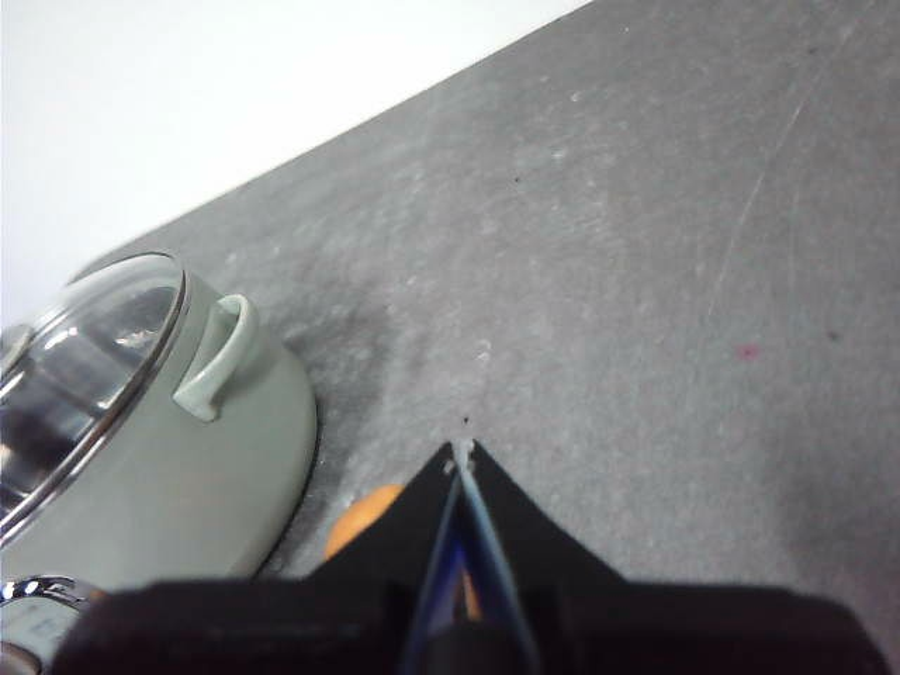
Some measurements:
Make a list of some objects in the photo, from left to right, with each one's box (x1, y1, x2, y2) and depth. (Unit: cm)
- shiny metal object: [0, 253, 190, 548], 44.9 cm
- shiny metal object: [0, 575, 104, 612], 30.1 cm
- green pot with lid: [0, 253, 316, 660], 31.1 cm

